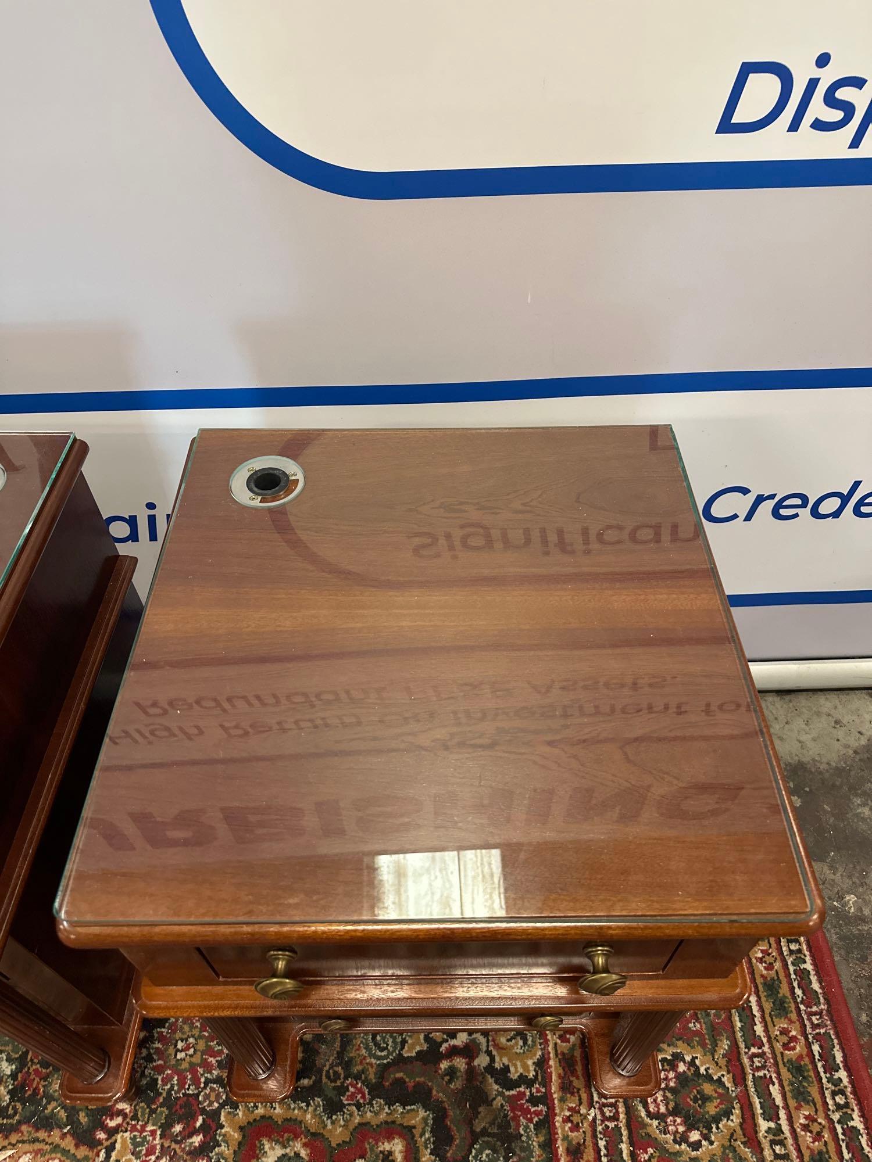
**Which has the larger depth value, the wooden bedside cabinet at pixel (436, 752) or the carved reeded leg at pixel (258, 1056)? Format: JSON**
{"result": "carved reeded leg"}

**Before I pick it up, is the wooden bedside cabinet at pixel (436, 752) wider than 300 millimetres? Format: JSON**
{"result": true}

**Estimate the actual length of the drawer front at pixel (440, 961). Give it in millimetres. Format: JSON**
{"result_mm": 381}

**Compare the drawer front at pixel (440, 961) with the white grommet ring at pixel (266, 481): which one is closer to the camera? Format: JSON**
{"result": "drawer front"}

